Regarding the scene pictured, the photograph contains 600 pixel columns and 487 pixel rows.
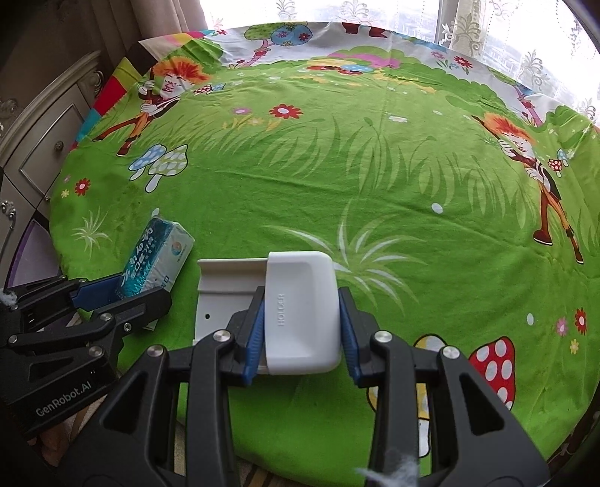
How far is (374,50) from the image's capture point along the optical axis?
34.8 centimetres

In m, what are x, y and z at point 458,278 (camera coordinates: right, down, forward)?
(0.102, 0.030, 0.126)

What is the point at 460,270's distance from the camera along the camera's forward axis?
0.420 ft

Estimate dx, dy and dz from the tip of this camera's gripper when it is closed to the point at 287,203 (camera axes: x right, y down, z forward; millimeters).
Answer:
(-13, -57, 36)

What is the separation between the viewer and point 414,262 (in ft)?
0.44

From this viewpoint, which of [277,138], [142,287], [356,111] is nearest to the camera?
[142,287]

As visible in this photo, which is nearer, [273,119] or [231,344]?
[231,344]

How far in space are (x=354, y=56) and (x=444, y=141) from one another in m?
0.30

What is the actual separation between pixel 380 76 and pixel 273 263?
1.160 feet

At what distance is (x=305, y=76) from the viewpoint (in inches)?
11.79

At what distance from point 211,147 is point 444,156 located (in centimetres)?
23.2

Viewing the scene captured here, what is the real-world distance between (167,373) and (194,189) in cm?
15.8

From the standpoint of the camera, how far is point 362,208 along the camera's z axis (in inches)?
6.23

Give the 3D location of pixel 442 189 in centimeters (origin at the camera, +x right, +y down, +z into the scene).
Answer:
(11.5, -3.6, 16.3)

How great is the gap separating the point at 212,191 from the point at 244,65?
361 mm

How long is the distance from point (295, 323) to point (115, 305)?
9.5 centimetres

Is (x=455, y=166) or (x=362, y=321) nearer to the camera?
(x=362, y=321)

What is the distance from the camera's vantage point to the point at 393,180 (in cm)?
17.1

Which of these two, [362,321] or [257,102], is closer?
[362,321]

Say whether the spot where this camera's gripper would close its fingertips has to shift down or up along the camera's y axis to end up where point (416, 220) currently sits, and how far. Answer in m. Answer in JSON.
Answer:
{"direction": "up", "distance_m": 0.045}

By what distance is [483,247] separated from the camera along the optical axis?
0.13 meters

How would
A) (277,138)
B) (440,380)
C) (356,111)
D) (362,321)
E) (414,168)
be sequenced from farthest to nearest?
(356,111) → (277,138) → (414,168) → (362,321) → (440,380)

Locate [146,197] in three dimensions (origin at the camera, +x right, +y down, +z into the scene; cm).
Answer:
(-15.2, -3.4, 18.3)

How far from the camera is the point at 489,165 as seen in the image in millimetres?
178

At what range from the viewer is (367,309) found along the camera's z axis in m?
0.12

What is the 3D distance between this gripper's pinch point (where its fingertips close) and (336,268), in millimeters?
25

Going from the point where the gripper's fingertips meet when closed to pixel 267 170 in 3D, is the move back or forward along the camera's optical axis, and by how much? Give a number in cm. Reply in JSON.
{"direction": "forward", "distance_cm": 5.6}
